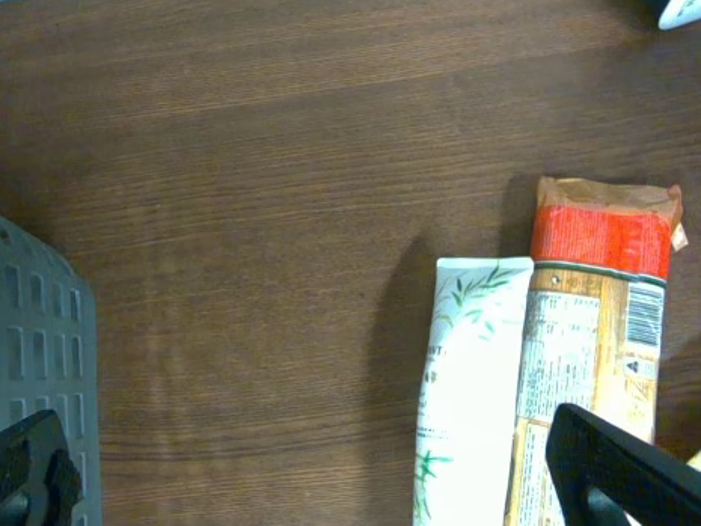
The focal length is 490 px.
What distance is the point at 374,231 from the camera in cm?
37.1

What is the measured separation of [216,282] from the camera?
0.367m

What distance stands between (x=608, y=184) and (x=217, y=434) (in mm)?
328

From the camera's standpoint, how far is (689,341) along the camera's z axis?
34.7cm

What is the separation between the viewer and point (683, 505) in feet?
0.217

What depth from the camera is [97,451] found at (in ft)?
1.105

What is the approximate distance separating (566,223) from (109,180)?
1.142 ft

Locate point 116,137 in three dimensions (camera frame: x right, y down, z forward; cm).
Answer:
(-19.7, -10.6, 39.6)

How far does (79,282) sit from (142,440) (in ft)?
0.404

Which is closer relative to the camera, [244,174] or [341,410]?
[341,410]

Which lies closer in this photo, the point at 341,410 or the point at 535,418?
the point at 535,418

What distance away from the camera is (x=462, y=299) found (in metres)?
0.313

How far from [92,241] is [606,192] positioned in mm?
386

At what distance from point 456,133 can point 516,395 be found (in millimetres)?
198

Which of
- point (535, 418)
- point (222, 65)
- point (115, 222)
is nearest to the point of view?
point (535, 418)

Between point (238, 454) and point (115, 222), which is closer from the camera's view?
point (238, 454)

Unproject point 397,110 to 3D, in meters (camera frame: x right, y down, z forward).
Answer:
(0.036, -0.121, 0.392)

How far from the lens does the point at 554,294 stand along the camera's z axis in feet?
1.056

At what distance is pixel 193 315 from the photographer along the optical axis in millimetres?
361

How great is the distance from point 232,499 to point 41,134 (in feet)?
1.110

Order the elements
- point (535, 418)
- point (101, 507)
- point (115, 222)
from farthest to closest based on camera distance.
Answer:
point (115, 222)
point (101, 507)
point (535, 418)

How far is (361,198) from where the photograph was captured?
37.7 cm

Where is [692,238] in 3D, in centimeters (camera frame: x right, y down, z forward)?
(24.0, -1.7, 36.2)
